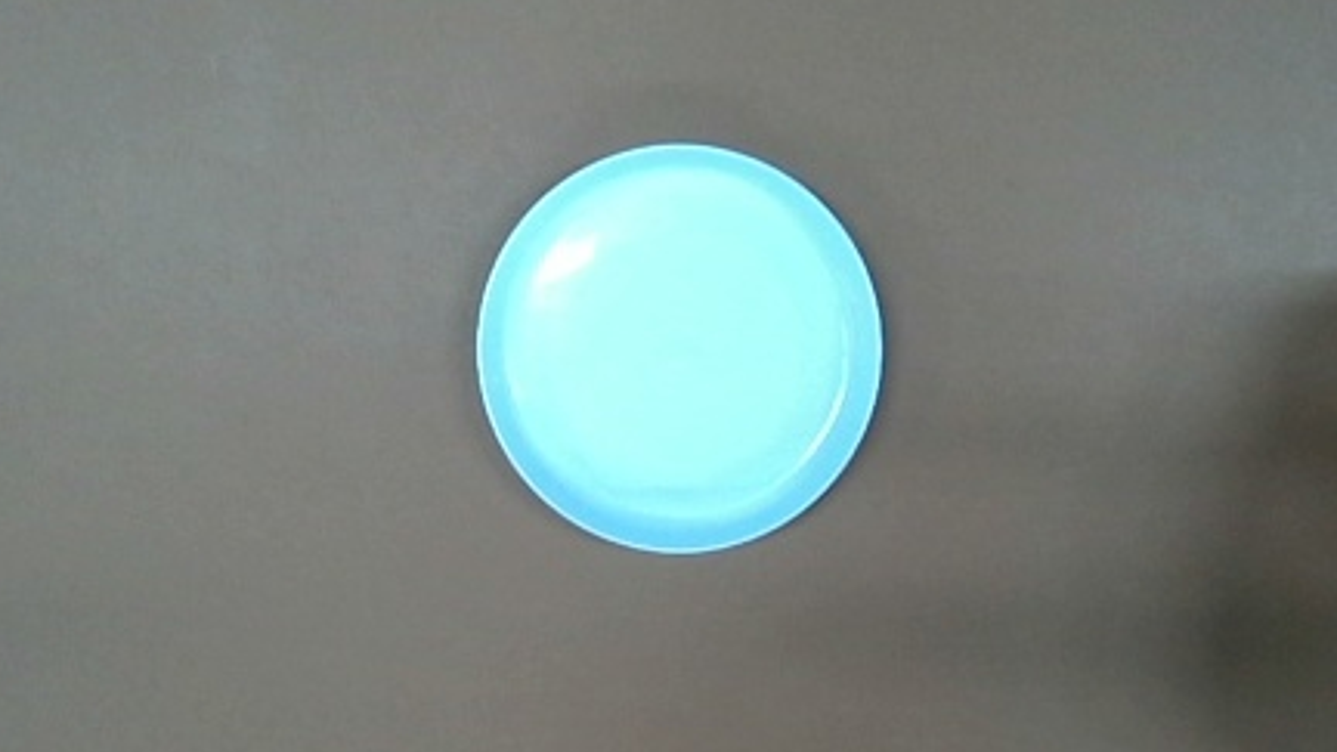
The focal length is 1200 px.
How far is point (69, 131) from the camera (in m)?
0.55
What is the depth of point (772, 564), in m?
0.59
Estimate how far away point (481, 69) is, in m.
0.54
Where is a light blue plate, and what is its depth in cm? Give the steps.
Position in the image: (682, 351)
Endpoints: (679, 146), (679, 552)
Size in pixels = 552 - 146 = 406 px
True size ≈ 18.5 cm
Distance from the camera = focal length * true size / size in pixels = 1200 * 18.5 / 406 = 54.7 cm
